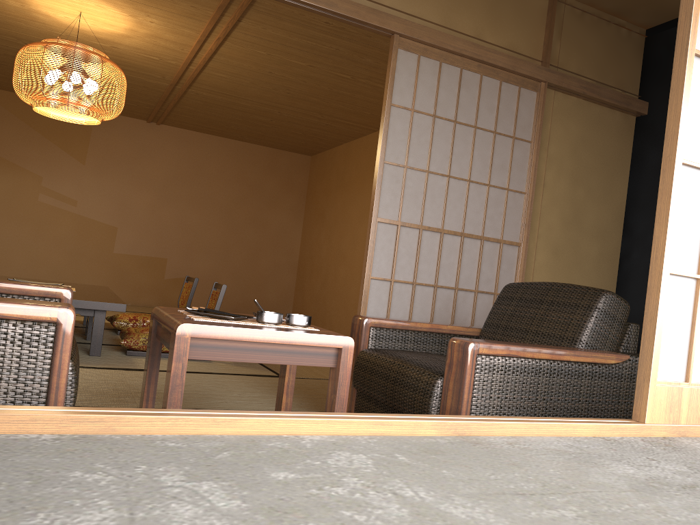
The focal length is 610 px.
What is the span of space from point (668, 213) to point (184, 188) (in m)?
7.64

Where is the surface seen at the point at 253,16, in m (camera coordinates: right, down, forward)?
(-0.70, -1.88, 4.41)

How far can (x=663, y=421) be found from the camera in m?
1.55

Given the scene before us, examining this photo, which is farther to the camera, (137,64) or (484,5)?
(137,64)

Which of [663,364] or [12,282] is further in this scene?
[663,364]

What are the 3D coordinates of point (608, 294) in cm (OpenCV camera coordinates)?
(99, 8, 232)

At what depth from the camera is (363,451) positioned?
106 centimetres

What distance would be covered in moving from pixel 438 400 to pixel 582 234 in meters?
2.15

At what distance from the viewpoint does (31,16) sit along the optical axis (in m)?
4.94

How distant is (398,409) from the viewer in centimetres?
218

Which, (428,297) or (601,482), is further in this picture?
(428,297)

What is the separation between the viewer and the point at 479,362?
192 cm

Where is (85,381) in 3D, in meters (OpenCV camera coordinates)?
(-1.35, 0.55, 3.11)

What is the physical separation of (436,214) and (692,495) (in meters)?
2.99

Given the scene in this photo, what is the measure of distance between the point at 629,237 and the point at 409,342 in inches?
90.6

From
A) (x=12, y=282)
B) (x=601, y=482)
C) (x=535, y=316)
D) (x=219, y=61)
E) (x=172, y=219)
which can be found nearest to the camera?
(x=601, y=482)

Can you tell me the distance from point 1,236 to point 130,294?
1696 millimetres

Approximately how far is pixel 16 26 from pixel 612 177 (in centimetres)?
496

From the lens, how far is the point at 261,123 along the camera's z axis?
24.7ft

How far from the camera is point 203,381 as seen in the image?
3492 millimetres

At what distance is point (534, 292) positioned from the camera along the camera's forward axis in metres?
2.64

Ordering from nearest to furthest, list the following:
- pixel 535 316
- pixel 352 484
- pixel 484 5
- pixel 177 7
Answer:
pixel 352 484, pixel 535 316, pixel 484 5, pixel 177 7

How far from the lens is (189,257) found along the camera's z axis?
27.9ft
